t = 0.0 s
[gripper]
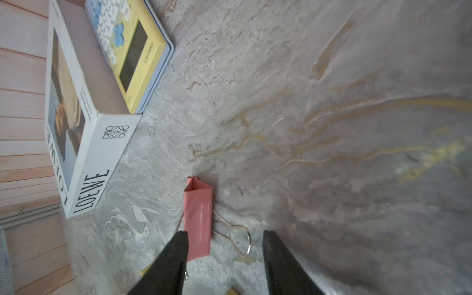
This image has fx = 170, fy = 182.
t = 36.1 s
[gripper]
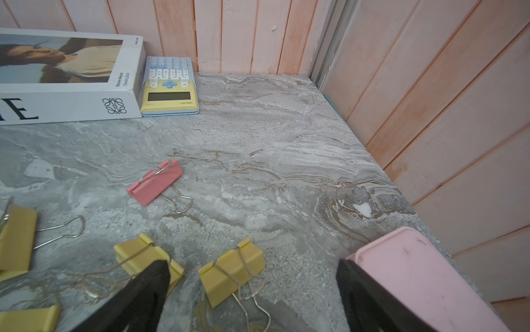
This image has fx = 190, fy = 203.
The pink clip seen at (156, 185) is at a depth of 8 in.
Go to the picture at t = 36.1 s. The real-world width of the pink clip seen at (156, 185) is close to 1 in.
